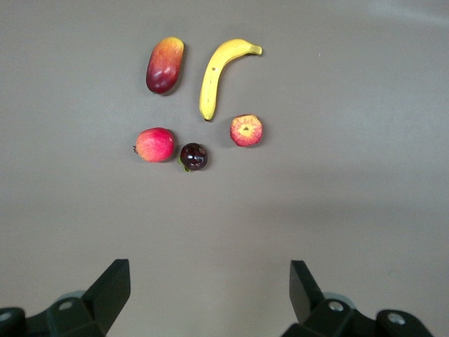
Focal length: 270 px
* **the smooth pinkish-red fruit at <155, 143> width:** 8 cm
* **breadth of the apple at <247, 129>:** 7 cm
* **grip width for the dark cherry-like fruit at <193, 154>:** 6 cm
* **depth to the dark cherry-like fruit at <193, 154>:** 58 cm
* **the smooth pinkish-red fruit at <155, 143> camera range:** 56 cm
